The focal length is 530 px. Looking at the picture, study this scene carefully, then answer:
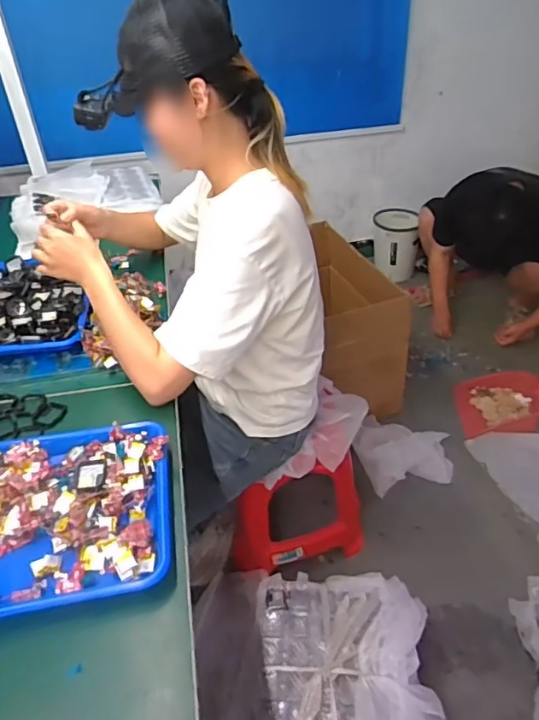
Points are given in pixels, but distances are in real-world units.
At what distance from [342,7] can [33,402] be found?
6.195ft

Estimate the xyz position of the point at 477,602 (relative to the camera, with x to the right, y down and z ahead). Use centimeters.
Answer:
(49.3, 57.1, 124.5)

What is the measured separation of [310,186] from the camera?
7.475ft

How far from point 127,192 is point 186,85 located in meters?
0.59

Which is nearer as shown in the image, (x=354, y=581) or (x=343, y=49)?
(x=354, y=581)

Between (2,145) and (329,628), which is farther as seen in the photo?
(2,145)

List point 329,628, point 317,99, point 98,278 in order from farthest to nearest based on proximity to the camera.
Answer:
point 317,99
point 329,628
point 98,278

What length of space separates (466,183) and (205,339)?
4.590 ft

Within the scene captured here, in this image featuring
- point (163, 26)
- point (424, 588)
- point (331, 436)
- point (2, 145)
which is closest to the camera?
point (163, 26)

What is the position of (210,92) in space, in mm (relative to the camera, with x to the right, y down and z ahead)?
(-84, -385, 758)

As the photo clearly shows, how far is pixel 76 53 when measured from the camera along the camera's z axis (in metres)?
2.05

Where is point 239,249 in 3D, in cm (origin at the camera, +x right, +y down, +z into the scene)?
(-4.5, -17.0, 81.2)

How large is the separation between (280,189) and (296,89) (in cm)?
169.0

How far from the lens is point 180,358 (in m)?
0.78

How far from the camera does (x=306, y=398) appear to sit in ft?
3.35

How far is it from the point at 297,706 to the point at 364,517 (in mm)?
613

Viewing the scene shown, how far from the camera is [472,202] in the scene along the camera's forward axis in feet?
5.79

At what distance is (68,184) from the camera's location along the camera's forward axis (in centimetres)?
130.2

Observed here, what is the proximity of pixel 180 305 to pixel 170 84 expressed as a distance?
1.022 ft

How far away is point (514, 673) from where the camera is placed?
110.0cm

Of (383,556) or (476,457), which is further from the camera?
(476,457)

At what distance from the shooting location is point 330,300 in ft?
6.52

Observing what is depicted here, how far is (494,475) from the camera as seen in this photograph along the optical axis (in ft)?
4.93
